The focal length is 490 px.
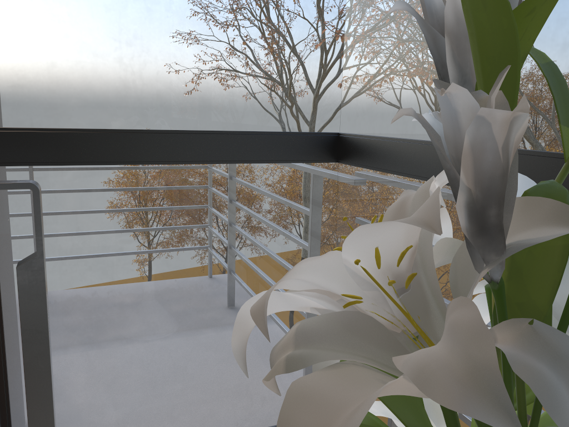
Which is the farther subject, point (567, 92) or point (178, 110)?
point (178, 110)

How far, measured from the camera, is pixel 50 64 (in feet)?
10.8

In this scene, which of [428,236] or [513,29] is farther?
[428,236]

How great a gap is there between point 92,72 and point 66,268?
4.53 ft

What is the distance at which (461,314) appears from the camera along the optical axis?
8.9 inches

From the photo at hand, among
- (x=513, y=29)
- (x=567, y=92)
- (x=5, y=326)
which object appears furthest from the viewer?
(x=5, y=326)

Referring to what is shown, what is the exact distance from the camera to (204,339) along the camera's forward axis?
6532mm

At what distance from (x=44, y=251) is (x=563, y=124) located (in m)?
0.95

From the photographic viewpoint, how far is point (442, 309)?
0.32 m

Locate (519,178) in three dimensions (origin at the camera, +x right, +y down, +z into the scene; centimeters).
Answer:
(21, -3, 44)

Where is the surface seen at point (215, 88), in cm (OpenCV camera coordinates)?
(-54, -95, 388)

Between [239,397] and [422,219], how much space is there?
239 inches

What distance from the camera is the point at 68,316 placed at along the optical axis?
6.12 meters

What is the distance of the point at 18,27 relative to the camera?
10.7 feet

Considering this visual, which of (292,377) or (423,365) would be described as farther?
(292,377)

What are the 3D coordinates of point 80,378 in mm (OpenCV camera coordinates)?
(-2244, 1865, 5416)

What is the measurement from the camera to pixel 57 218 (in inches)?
131

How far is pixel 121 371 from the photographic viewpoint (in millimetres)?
5707

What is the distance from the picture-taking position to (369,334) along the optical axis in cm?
32

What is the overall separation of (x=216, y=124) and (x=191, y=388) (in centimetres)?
346

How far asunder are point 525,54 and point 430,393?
8.6 inches

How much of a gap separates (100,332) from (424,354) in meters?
6.28

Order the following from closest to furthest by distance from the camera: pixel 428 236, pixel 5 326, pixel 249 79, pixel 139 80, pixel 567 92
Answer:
pixel 428 236 → pixel 567 92 → pixel 139 80 → pixel 249 79 → pixel 5 326
